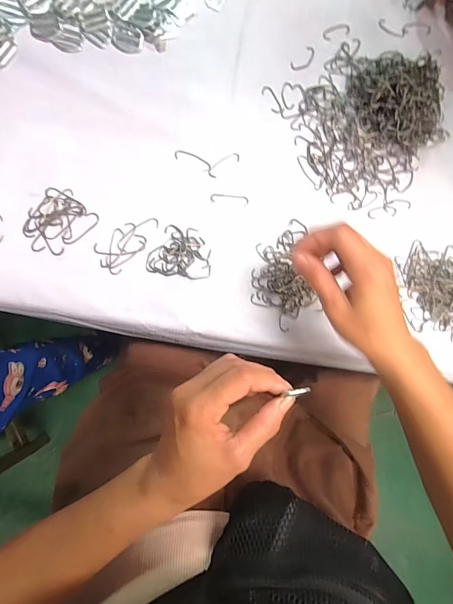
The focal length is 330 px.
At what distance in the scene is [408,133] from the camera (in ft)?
1.232

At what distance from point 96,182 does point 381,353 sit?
1.047ft

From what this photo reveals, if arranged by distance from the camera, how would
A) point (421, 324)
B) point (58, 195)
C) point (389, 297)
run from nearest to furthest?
1. point (389, 297)
2. point (58, 195)
3. point (421, 324)

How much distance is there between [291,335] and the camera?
36.2 centimetres

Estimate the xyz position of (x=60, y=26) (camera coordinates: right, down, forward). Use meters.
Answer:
(-0.179, -0.297, 0.356)

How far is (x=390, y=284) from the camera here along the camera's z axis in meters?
0.248

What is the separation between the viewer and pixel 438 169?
1.309 ft

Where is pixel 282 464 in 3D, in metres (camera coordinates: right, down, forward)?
(0.070, 0.202, 0.410)

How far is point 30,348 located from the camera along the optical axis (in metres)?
0.596

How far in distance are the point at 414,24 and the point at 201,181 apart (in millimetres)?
348

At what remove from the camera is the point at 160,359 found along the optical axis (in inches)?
15.86

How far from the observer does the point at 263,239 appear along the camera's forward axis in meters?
0.366

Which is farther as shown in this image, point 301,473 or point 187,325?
point 301,473

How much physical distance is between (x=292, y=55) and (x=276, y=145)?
11.5cm

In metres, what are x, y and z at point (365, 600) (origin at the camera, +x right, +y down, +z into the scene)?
(0.099, 0.213, 0.236)

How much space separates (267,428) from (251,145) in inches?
11.96

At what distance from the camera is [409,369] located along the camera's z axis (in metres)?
0.256

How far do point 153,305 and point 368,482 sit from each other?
0.348 meters

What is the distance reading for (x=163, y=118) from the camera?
367 mm

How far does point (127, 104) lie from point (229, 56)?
0.132m

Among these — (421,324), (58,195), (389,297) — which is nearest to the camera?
(389,297)

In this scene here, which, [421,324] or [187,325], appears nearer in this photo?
[187,325]

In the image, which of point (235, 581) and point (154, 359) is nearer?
point (235, 581)
